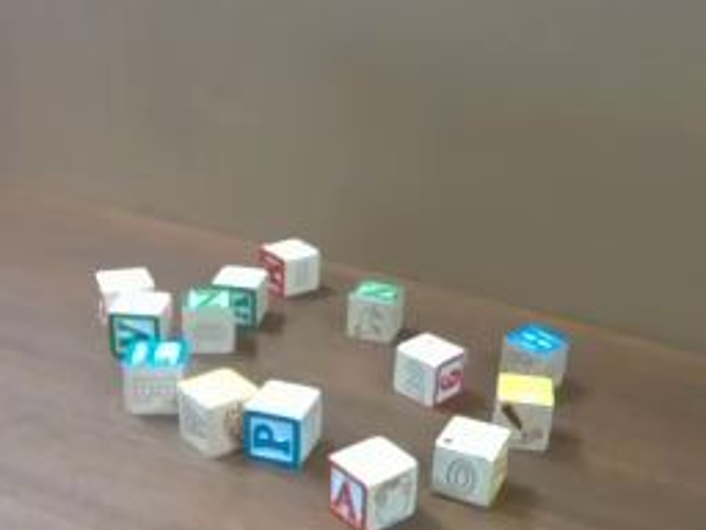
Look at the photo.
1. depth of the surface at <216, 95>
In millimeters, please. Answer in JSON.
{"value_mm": 727}
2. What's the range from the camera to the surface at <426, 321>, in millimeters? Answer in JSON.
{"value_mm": 619}
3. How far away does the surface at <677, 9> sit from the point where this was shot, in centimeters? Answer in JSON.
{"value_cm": 54.2}
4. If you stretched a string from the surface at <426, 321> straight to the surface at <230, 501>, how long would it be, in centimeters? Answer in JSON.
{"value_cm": 23.4}
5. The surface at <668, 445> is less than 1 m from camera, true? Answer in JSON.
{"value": true}
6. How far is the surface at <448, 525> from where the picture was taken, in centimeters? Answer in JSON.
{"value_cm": 40.9}
